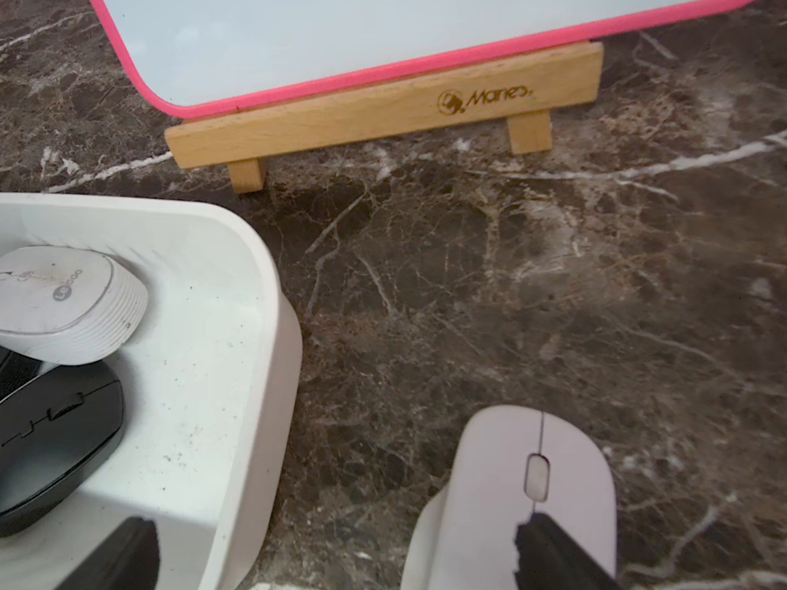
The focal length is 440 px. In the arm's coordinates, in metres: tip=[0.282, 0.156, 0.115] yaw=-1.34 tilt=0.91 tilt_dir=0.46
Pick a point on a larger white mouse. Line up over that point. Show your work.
Larger white mouse: pixel (527, 466)
Going straight down, the gripper lands at: (399, 522)
Error right in the picture ≈ 0.051 m
Error up in the picture ≈ 0.019 m
Picture right, in the arm's axes = (cos(yaw), sin(yaw)) = (cos(-1.34), sin(-1.34)) = (0.229, -0.973)
Picture up, in the arm's axes = (-sin(yaw), cos(yaw)) = (0.973, 0.229)
Move = error right × picture right + error up × picture up = 0.051 × (0.229, -0.973) + 0.019 × (0.973, 0.229) = (0.030, -0.045) m
Target = tip + move = (0.282, 0.156) + (0.030, -0.045) = (0.312, 0.111) m
Length of the move = √(0.030² + (-0.045)²) = 0.054 m
Lined up before the move (within 0.02 m)? 0.054 ≥ 0.02, so no
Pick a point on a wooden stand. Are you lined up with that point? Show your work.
Wooden stand: pixel (519, 86)
Going straight down, the gripper lands at: (399, 522)
Error right in the picture ≈ 0.065 m
Error up in the picture ≈ 0.150 m
Picture right, in the arm's axes = (cos(yaw), sin(yaw)) = (cos(-1.34), sin(-1.34)) = (0.229, -0.973)
Picture up, in the arm's axes = (-sin(yaw), cos(yaw)) = (0.973, 0.229)
Move = error right × picture right + error up × picture up = 0.065 × (0.229, -0.973) + 0.150 × (0.973, 0.229) = (0.161, -0.029) m
Target = tip + move = (0.282, 0.156) + (0.161, -0.029) = (0.443, 0.127) m
Length of the move = √(0.161² + (-0.029)²) = 0.164 m
Lined up (within 0.02 m)? 0.164 ≥ 0.02, so no
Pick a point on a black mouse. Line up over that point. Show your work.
Black mouse: pixel (40, 442)
Going straight down, the gripper lands at: (399, 522)
Error right in the picture ≈ -0.169 m
Error up in the picture ≈ 0.030 m
Picture right, in the arm's axes = (cos(yaw), sin(yaw)) = (cos(-1.34), sin(-1.34)) = (0.229, -0.973)
Picture up, in the arm's axes = (-sin(yaw), cos(yaw)) = (0.973, 0.229)
Move = error right × picture right + error up × picture up = -0.169 × (0.229, -0.973) + 0.030 × (0.973, 0.229) = (-0.010, 0.171) m
Target = tip + move = (0.282, 0.156) + (-0.010, 0.171) = (0.272, 0.327) m
Length of the move = √((-0.010)² + 0.171²) = 0.171 m
Lined up before the move (within 0.02 m)? 0.171 ≥ 0.02, so no
